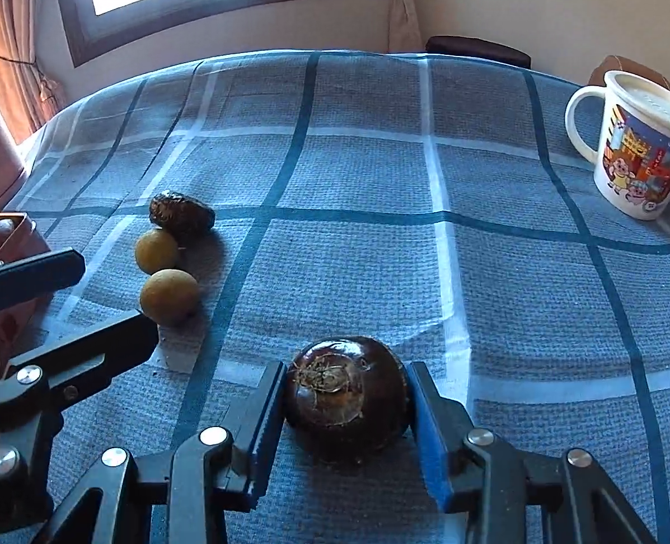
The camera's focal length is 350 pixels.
1. Estimate how far from the lens point 435,394 is. Answer in cm. Tell me briefly.
The estimated depth of point 435,394 from the camera is 9.4 cm.
2. From this vantage point, how far off is point 399,15? Answer in cm. Tell me briefly.
The camera sees point 399,15 at a depth of 170.0 cm.
3. How far back from point 140,341 is point 143,235 along the optical axis? Answer in cm. Tell me briefly.
The depth gap between point 140,341 and the farther point 143,235 is 6.9 cm.
4. Find out if point 283,1 is farther than 80 cm from the camera
Write 1 for yes and 0 for no.
1
5. depth from camera for point 564,412
Answer in cm. Tell me briefly.
From the lens, point 564,412 is about 11.0 cm away.
6. What's the camera's distance to point 591,252? Answer in cm. Tell me briefly.
The range from the camera to point 591,252 is 17.0 cm.
7. Distance, point 399,15 to point 283,1? Answer in cm. Tell me briefly.
The distance from point 399,15 to point 283,1 is 89.5 cm.
